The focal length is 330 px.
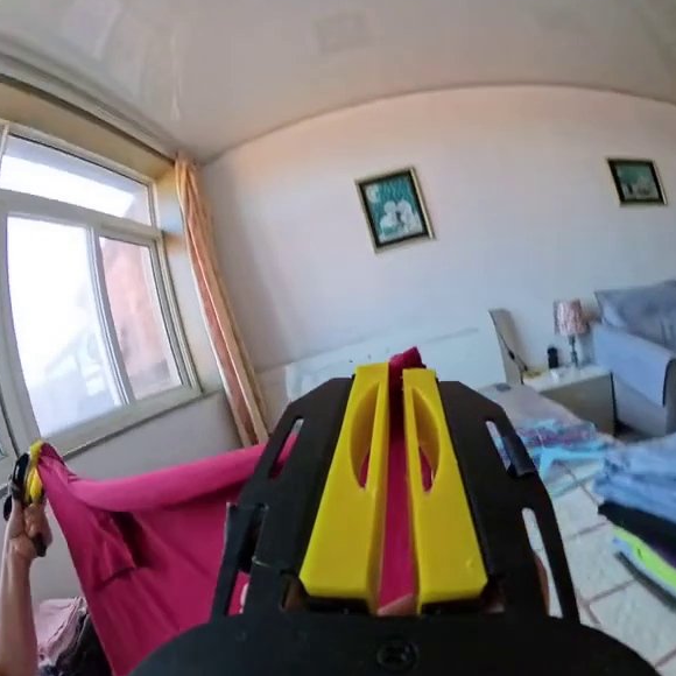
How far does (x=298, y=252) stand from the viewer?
260.8 centimetres

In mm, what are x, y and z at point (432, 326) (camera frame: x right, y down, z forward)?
(710, -98, 2420)

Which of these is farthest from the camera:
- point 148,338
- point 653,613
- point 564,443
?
point 148,338

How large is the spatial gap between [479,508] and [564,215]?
2.946 meters

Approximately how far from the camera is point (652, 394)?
130.8 cm

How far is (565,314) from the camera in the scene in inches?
79.50

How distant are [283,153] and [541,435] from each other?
278.8 cm

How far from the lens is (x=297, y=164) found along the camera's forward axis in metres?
2.598

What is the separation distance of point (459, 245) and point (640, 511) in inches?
89.82

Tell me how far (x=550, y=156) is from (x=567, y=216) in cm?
54.5

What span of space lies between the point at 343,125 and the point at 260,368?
6.983 feet

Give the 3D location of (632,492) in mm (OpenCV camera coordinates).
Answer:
(555, 269, 402)

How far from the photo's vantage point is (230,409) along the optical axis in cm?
238.4

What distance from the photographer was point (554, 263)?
2209 millimetres

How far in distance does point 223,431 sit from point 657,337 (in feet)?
10.715

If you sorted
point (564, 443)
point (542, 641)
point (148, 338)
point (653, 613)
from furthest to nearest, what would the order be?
point (148, 338) → point (564, 443) → point (653, 613) → point (542, 641)

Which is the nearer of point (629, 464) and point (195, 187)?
point (629, 464)

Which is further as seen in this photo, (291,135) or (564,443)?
(291,135)

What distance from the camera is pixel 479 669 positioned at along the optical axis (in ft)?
0.096

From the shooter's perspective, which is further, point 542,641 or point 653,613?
point 653,613

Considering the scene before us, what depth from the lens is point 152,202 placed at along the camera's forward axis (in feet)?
8.123

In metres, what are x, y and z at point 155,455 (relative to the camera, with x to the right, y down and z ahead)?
(-1.002, 0.562, 1.562)

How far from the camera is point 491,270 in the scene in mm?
2326
